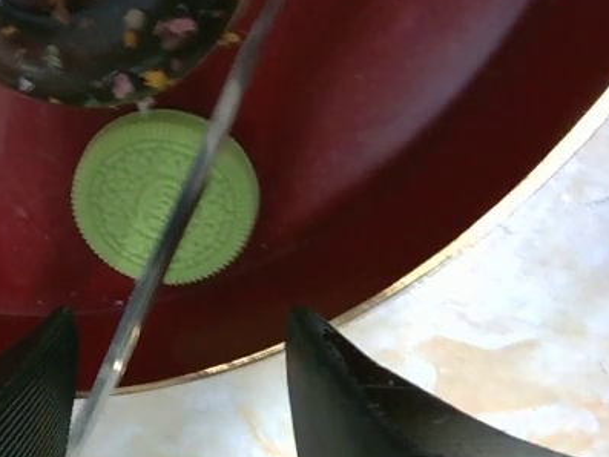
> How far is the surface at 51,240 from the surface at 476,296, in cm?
11.3 centimetres
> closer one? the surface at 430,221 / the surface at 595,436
the surface at 430,221
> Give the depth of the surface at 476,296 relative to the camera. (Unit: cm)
18.4 centimetres
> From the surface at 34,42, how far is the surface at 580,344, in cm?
15.8 centimetres
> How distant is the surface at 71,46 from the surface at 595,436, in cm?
18.1 centimetres
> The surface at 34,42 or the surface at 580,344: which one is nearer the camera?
the surface at 34,42
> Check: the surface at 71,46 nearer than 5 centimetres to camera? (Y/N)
N
